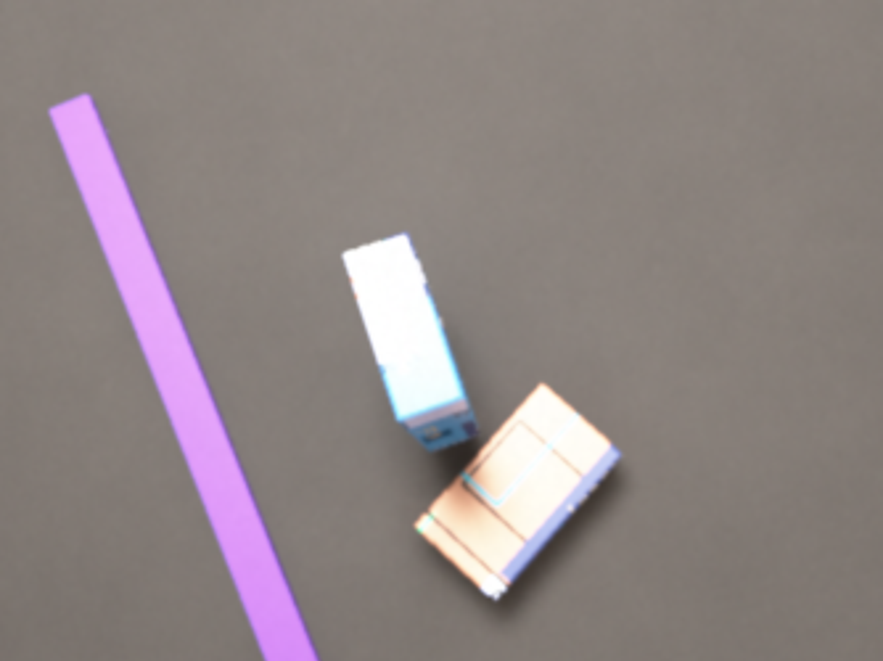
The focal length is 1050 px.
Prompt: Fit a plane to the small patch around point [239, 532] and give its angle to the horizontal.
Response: 0 degrees

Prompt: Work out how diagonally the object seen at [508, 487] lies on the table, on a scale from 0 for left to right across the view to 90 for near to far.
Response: 47 degrees

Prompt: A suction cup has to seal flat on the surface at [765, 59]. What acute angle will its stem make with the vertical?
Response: 0 degrees

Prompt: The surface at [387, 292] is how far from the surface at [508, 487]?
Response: 73 millimeters

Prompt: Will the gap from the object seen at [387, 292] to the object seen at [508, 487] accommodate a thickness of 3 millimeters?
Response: yes

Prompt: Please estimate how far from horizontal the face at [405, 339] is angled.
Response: 0 degrees

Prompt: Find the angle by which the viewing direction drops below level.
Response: 77 degrees

